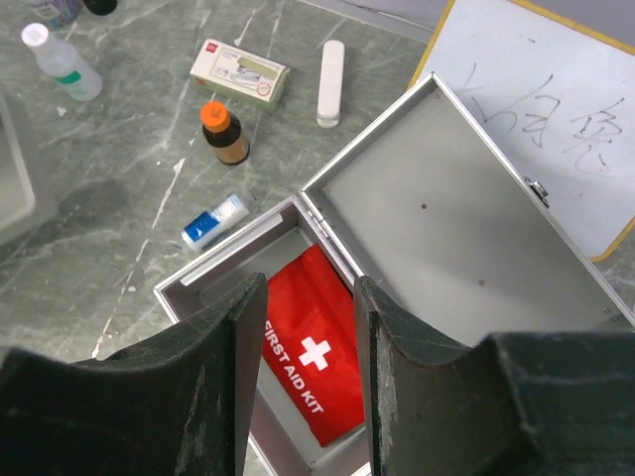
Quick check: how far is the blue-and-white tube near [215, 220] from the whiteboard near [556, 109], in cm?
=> 39.8
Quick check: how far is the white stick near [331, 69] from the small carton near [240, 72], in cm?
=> 11.4
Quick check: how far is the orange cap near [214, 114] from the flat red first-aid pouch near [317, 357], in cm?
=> 27.9
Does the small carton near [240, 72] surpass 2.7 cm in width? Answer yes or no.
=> Yes.
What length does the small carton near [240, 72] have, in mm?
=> 116
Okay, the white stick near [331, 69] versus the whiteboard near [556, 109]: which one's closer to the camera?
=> whiteboard
